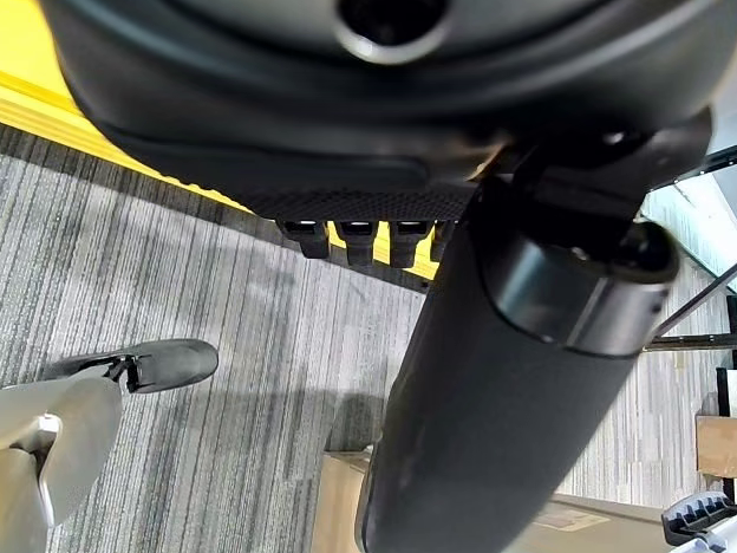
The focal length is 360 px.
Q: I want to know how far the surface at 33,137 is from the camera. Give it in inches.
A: 20in
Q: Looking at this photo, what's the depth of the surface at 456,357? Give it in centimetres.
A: 6cm
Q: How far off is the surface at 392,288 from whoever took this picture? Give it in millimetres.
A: 757mm
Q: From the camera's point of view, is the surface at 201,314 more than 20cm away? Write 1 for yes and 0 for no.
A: 1
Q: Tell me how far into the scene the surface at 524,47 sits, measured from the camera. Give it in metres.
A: 0.04m
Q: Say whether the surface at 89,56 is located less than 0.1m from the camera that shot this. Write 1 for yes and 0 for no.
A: 1
